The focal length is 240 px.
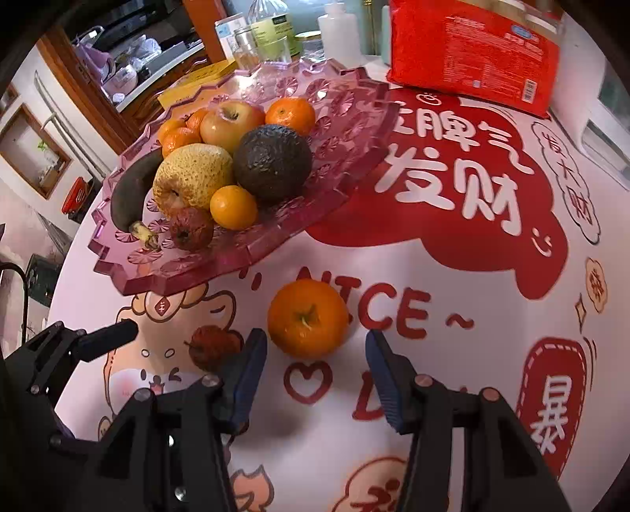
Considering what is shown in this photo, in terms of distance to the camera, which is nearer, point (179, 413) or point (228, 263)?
point (179, 413)

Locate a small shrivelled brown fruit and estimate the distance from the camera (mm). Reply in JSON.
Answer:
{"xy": [212, 347], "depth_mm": 132}

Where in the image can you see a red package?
(472, 54)

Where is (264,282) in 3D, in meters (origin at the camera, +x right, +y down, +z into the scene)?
(-0.037, 0.008, 0.169)

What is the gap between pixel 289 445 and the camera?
123mm

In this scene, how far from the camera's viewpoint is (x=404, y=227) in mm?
166

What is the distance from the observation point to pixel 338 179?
0.350ft

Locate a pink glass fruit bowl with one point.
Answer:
[275, 240]

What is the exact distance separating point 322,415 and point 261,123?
0.774ft

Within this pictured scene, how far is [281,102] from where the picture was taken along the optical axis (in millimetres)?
176

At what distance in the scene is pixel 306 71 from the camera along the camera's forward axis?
18.9cm

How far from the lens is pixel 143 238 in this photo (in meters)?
0.150

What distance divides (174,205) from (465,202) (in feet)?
0.756

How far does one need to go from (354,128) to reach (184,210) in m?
0.135

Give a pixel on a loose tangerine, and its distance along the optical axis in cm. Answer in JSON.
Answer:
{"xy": [308, 317], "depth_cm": 11.6}

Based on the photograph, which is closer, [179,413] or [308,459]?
[179,413]

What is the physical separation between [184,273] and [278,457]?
0.414 ft

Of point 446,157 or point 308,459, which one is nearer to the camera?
point 308,459

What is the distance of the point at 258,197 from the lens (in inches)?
6.16

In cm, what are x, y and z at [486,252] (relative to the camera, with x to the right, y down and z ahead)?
(12.8, -1.4, 14.7)

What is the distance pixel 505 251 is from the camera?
14.4 centimetres
